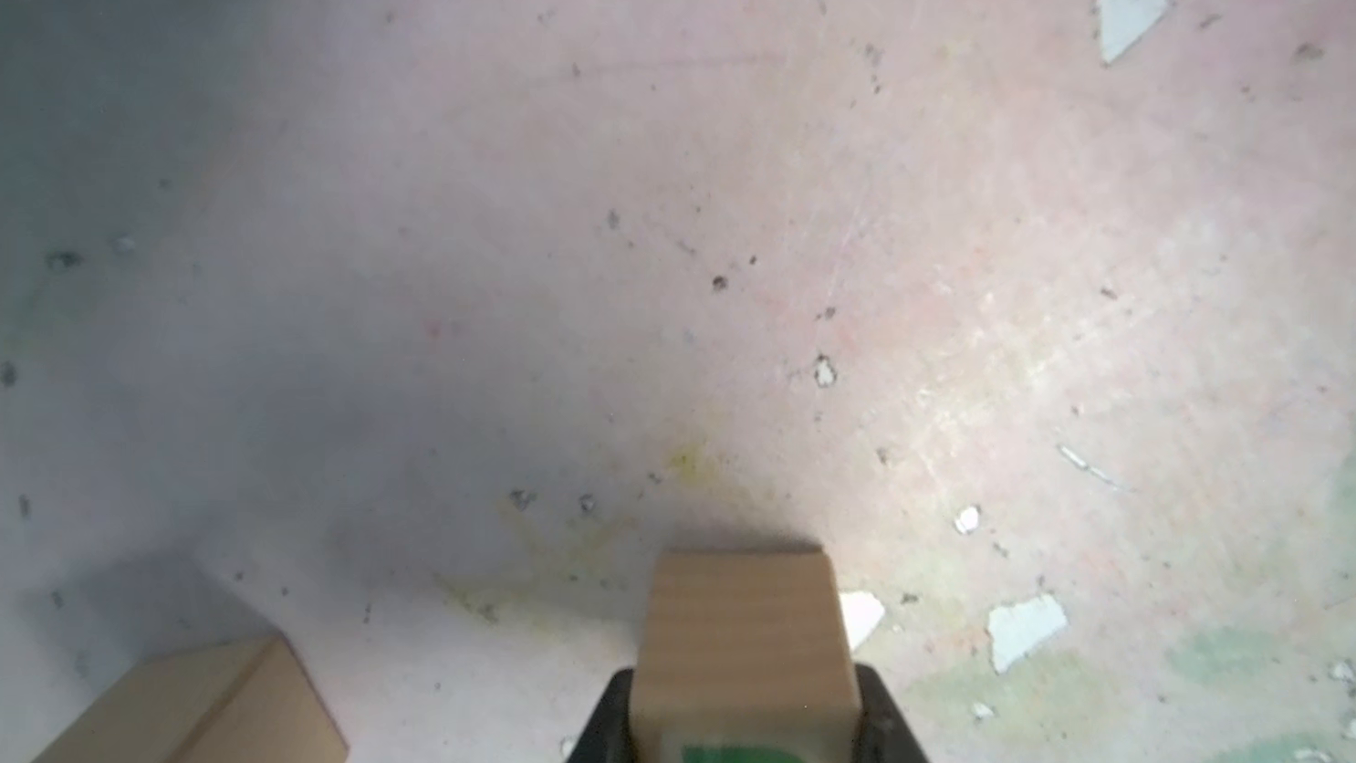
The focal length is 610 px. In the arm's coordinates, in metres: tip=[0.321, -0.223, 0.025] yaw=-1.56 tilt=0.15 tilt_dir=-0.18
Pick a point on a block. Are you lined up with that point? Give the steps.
Block: pixel (206, 750)
Going straight down, the gripper lands at: (743, 674)
Error right in the image ~ -0.077 m
Error up in the image ~ -0.003 m
Image right, in the arm's axes = (cos(yaw), sin(yaw)) = (cos(-1.56), sin(-1.56)) = (0.011, -1.000)
Image up, in the arm's axes = (-sin(yaw), cos(yaw)) = (1.000, 0.011)
Move = error right * image right + error up * image up = -0.077 * (0.011, -1.000) + (-0.003) * (1.000, 0.011) = (-0.004, 0.077) m
Goal = tip + move = (0.321, -0.223) + (-0.004, 0.077) = (0.317, -0.146) m
Length of the move = sqrt((-0.004)**2 + 0.077**2) = 0.077 m
Lined up (within 0.02 m)? 0.077 >= 0.02, so no
